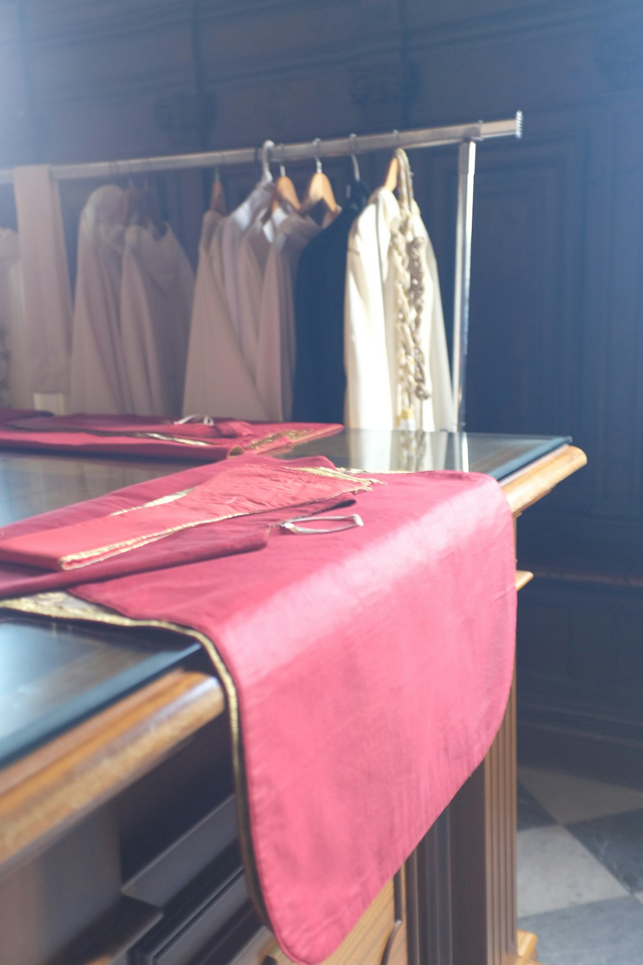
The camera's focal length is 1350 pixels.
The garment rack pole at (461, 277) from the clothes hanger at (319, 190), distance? About 0.65m, straight-line.
